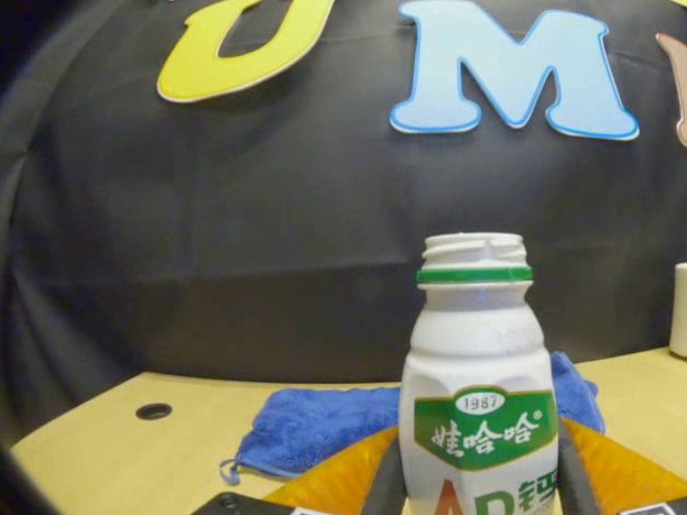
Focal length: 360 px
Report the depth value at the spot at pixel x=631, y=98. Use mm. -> about 353 mm
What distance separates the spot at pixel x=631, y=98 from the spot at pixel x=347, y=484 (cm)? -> about 62.9 cm
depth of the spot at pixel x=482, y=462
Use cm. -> about 7.9 cm
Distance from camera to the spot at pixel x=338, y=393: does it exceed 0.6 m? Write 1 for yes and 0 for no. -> 0
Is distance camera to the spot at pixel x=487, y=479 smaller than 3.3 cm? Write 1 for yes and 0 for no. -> 0
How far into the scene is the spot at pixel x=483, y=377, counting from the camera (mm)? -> about 85 mm
